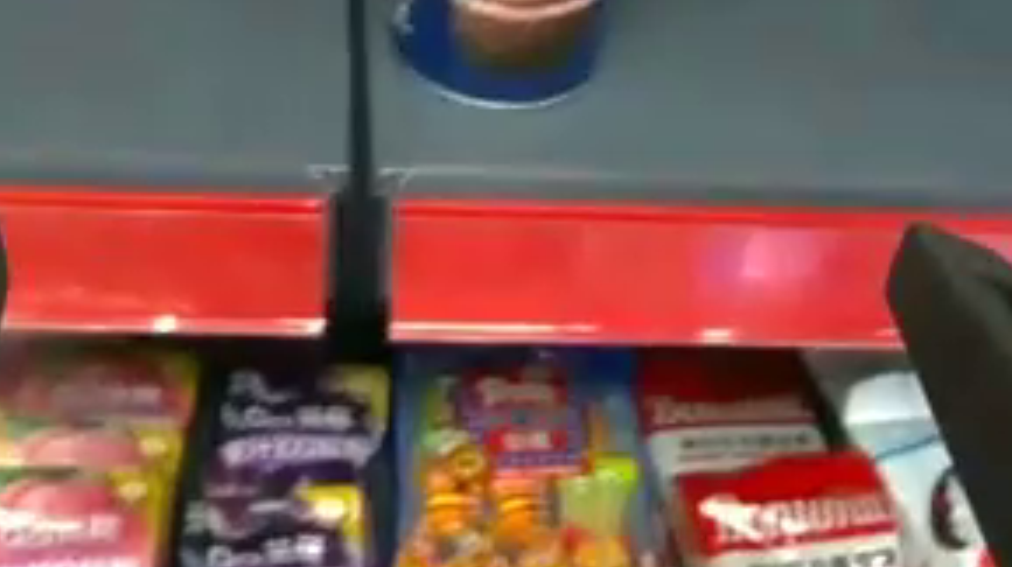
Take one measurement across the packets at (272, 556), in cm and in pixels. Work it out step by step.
True size ~ 12.0 cm
Opposite edges: (176, 550), (375, 563)
Apparent size = sqrt((375 - 176)**2 + (563 - 550)**2) = 199 px
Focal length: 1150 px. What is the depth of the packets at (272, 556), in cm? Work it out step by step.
Depth = focal length * true size / apparent size = 1150 * 12.0 / 199 = 69.3 cm
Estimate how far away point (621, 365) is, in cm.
78.2
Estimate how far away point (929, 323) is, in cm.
12.3
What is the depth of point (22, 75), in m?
0.344
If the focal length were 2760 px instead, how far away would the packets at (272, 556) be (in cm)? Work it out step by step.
Depth = focal length * true size / apparent size = 2760 * 12.0 / 199 = 166.4 cm
